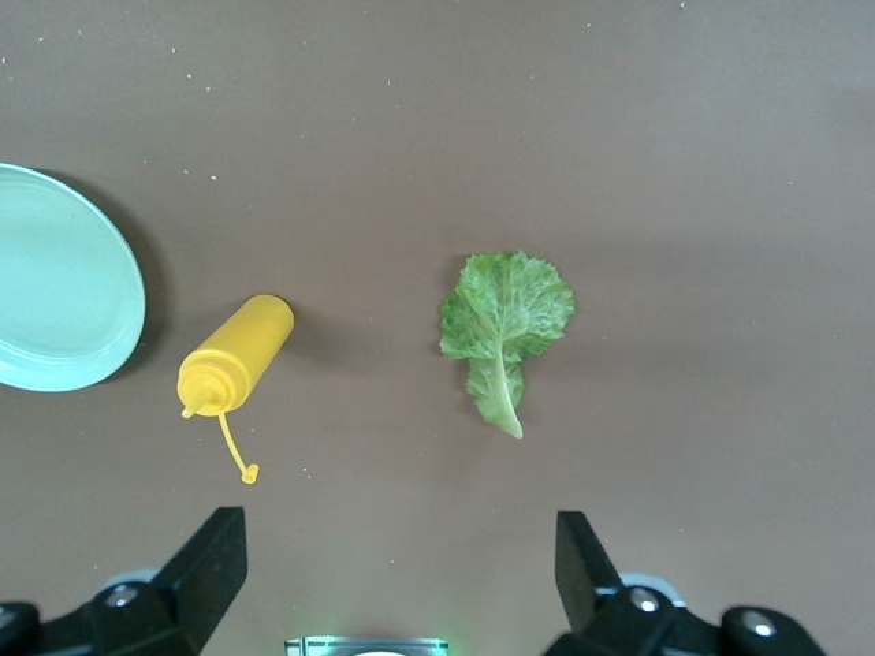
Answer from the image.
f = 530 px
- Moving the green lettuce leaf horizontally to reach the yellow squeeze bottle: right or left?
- Left
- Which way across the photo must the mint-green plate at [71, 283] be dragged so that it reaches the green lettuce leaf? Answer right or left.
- Right
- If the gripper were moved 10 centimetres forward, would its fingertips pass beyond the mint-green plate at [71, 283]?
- No
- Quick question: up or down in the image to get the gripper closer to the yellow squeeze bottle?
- Up
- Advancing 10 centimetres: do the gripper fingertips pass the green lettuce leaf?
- No
